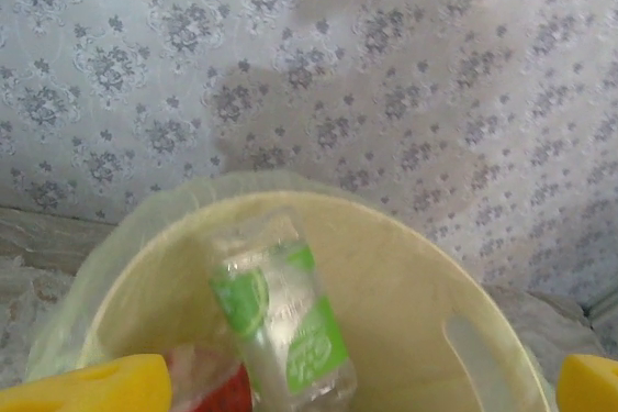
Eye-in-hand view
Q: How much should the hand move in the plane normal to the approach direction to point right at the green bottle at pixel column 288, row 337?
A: left: 40 mm / down: 88 mm
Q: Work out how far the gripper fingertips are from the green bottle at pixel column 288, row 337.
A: 149 mm
